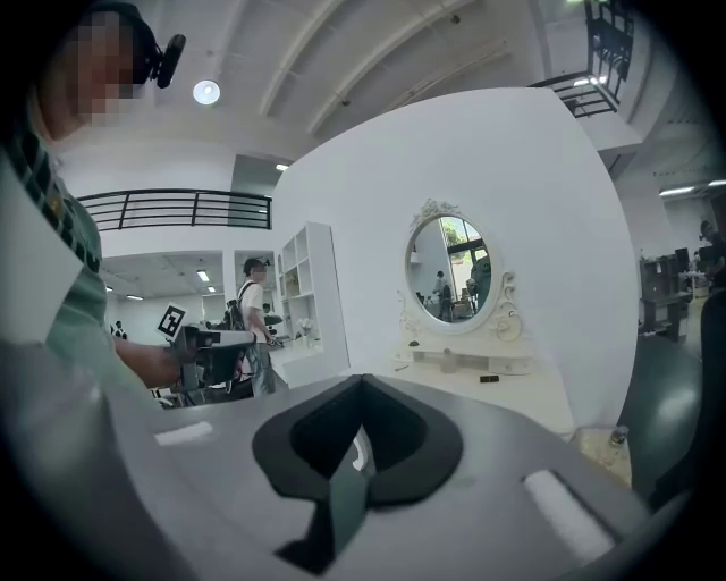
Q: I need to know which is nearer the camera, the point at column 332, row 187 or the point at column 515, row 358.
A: The point at column 515, row 358
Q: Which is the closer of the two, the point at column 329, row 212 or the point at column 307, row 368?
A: The point at column 307, row 368
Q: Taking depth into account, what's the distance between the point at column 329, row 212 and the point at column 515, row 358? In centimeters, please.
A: 174.4 cm
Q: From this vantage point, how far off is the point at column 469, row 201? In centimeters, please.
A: 71.5 cm
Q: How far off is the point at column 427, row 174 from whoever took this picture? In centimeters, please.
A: 85.8 cm
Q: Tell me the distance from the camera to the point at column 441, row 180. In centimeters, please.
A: 80.0 cm
